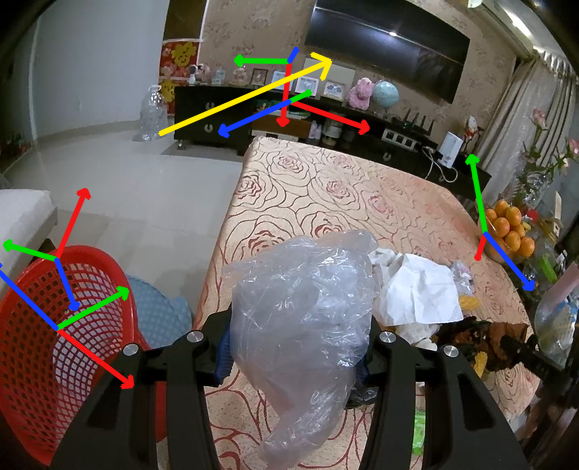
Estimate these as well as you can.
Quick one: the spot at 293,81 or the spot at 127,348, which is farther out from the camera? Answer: the spot at 293,81
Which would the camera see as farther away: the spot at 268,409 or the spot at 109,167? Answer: the spot at 109,167
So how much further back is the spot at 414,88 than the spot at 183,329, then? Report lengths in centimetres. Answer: ~98.2 cm
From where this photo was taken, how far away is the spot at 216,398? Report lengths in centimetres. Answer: ~14.5 cm
